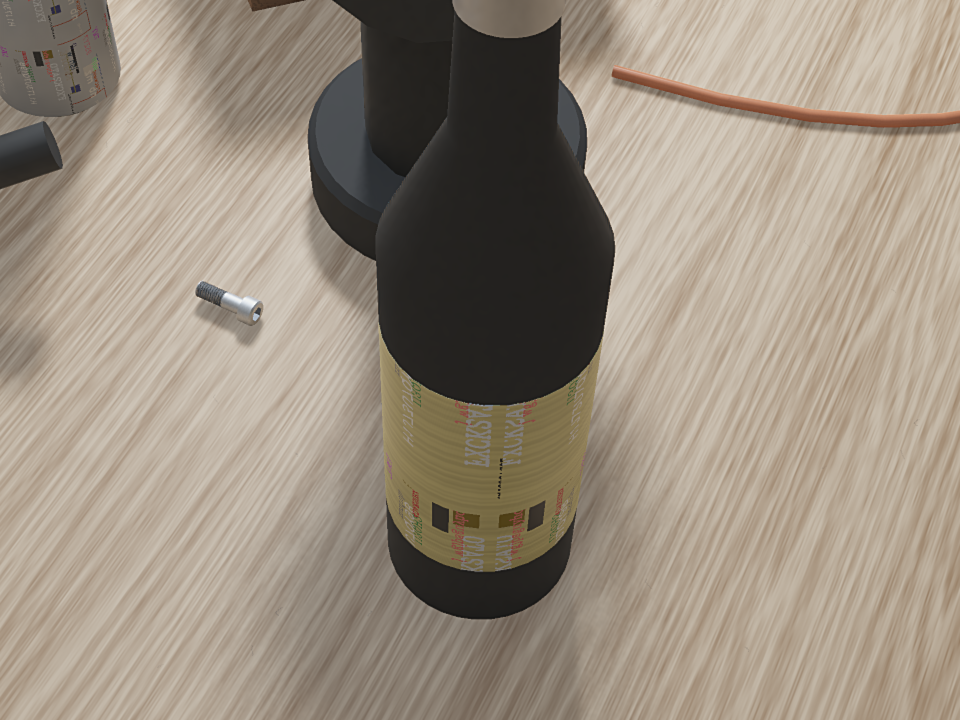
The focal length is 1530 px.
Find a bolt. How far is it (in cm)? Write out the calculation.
Position in the image: (232, 302)
Edge pixels: (198, 285), (260, 316)
Span in the image = √((260 - 198)² + (316 - 285)²) = 69 px
Real span ≈ 3.1 cm
Depth = focal length × real span / span in the image = 1530 × 3.1 / 69 = 68.7 cm
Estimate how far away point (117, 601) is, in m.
0.612
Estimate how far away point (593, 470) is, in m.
0.655
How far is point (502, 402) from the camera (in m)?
0.490
